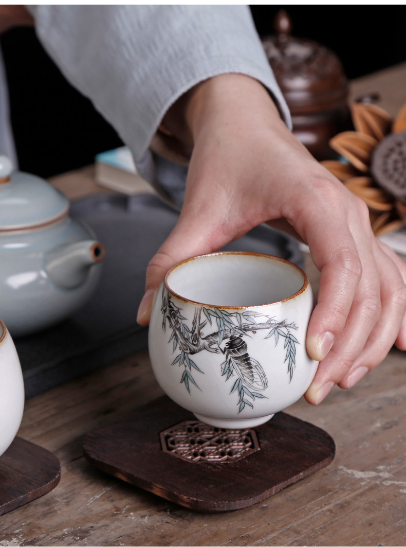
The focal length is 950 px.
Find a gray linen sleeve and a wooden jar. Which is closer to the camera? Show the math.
Gray linen sleeve: pixel (149, 57), depth ~ 55.6 cm
Wooden jar: pixel (310, 87), depth ~ 73.4 cm
Compare the depths: 55.6 < 73.4
Closer: gray linen sleeve
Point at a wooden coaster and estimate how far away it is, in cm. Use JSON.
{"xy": [199, 473], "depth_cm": 43.2}
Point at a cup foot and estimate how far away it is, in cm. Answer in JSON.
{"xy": [233, 422], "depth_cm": 44.4}
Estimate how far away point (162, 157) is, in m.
0.60
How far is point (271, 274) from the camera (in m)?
0.46
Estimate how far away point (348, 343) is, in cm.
45.4
